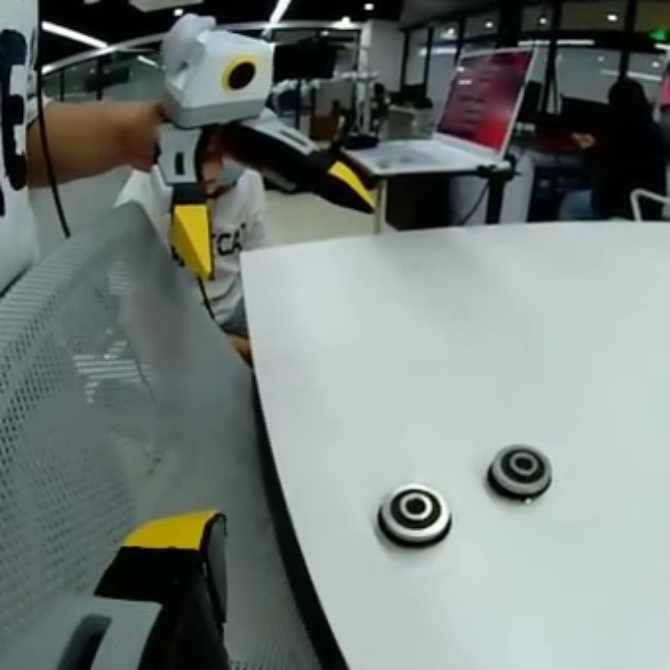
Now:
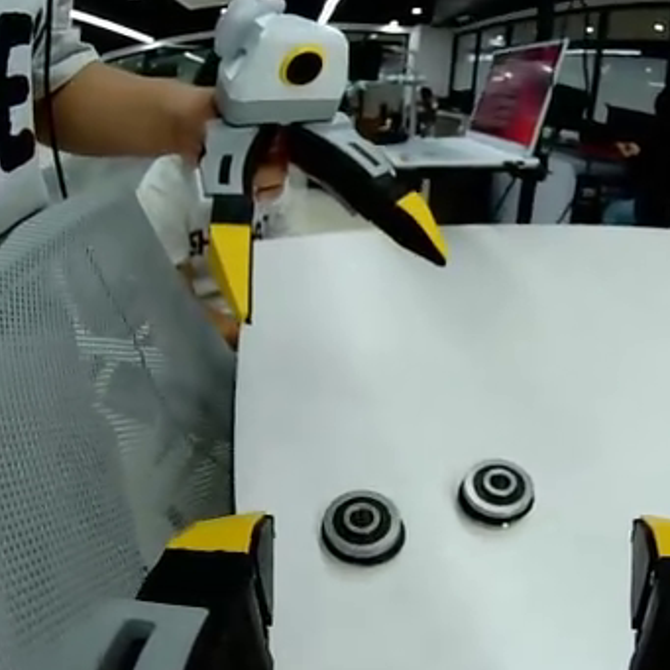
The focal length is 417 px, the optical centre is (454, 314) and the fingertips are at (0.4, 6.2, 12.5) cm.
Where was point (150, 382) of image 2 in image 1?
[188, 400]
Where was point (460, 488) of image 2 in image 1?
[489, 471]
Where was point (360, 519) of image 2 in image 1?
[414, 507]
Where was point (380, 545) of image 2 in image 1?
[433, 529]
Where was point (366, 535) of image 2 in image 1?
[420, 521]
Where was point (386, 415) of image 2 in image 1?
[408, 411]
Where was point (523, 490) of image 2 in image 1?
[543, 469]
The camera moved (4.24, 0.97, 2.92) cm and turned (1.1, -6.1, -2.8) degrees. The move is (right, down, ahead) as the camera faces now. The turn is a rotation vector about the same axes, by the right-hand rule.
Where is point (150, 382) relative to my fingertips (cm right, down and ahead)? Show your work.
In image 1: (188, 400)
Lens distortion: too large to triangulate
Depth ≈ 21.5 cm
Right of the camera ≈ -19.7 cm
Down from the camera ≈ 4.4 cm
From the fingertips = (right, down, depth) − fingertips = (-19.7, 4.4, 21.5) − (0.4, 6.2, 12.5) = (-20.1, -1.8, 9.0) cm
If I closed now, would that point be between the fingertips? no
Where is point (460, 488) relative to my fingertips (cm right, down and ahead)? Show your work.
In image 1: (489, 471)
Lens distortion: small
Corrected for the turn = (489, 471) rotated by (-1.1, 6.1, 2.8) degrees = (527, 485)
Disparity in x = 527 − 460 = 67 px
Pixels from centre = 527 − 454 = 73 px
Depth = (focal length × move right − pixels from centre × move ahead) / disparity = (417 × 4.24 − 73 × 2.92) / 67 = (1768.08 − 213.16) / 67 = 1554.92 / 67 = 23.2 cm
Right of the camera ≈ 0.4 cm
Down from the camera ≈ 10.4 cm
From the fingertips = (right, down, depth) − fingertips = (0.4, 10.4, 23.2) − (0.4, 6.2, 12.5) = (0.0, 4.2, 10.7) cm
If I closed now, would that point be between the fingertips? no
